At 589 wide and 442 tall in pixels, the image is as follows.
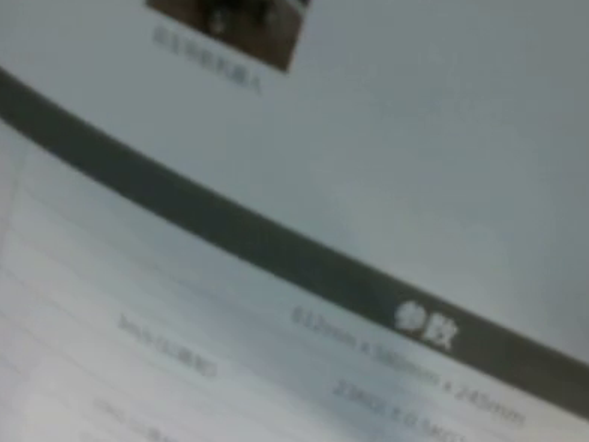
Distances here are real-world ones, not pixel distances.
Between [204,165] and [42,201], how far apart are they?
0.03 meters

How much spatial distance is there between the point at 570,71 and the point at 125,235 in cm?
7.2

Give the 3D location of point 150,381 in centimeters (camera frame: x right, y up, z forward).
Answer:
(-2.4, -2.7, 15.1)

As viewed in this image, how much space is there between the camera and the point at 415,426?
0.440 ft

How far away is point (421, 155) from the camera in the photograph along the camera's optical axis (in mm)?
126

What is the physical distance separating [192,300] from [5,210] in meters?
0.04

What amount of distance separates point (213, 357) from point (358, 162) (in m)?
0.04

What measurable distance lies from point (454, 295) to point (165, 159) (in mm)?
48

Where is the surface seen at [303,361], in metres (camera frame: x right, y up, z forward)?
(0.001, -0.022, 0.138)

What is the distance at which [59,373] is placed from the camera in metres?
0.16

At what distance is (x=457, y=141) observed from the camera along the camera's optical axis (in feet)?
0.41

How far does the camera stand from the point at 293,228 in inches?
5.27

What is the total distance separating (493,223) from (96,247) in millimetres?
65

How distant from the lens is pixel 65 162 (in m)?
0.15

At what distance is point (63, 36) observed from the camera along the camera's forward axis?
0.472ft

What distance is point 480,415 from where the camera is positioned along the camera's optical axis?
0.430 ft

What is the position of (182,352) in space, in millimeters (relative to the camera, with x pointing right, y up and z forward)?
(-18, -21, 147)

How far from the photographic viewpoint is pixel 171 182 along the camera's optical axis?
5.51 inches
